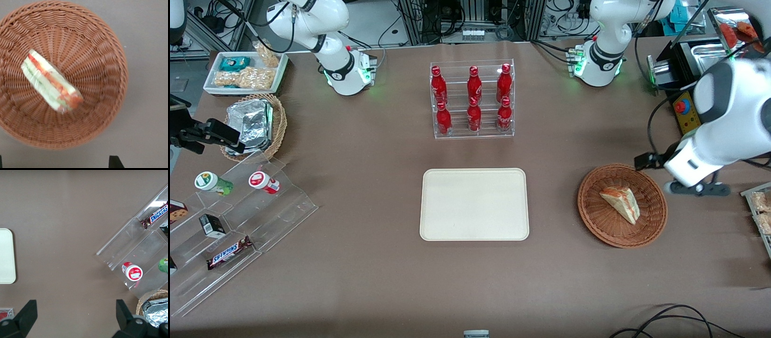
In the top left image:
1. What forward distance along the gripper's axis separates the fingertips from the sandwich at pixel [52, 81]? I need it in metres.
0.155 m
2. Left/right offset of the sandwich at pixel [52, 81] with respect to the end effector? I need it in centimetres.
Left 1.8 cm
